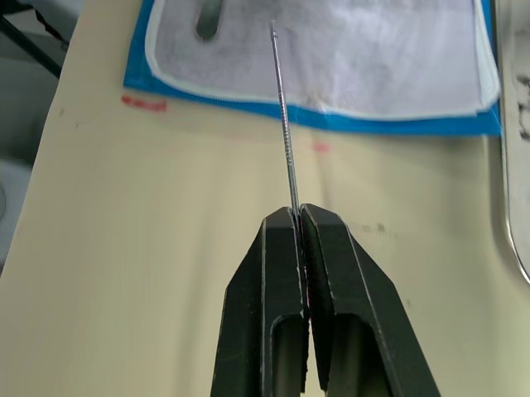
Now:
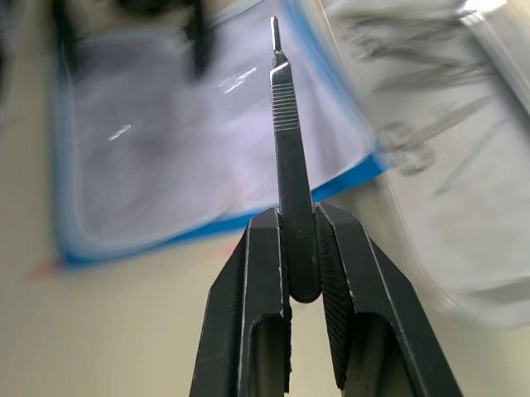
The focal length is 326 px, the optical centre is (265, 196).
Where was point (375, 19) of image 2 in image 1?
out of view
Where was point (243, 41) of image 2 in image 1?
out of view
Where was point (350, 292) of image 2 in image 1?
on the gripper
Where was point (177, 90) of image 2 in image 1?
out of view
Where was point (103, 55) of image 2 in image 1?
out of view
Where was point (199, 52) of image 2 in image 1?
out of view
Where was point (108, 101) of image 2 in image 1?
out of view
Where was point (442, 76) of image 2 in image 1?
out of view
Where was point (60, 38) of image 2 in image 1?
out of view
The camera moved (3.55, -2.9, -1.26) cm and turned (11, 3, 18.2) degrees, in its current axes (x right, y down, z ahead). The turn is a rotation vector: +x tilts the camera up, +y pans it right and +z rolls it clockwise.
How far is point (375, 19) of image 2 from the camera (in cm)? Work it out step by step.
Match in image 1: out of view, so can't triangulate
Depth ≈ 29.6 cm
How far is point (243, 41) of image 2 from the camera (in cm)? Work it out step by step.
Match in image 1: out of view, so can't triangulate
Depth ≈ 24.8 cm
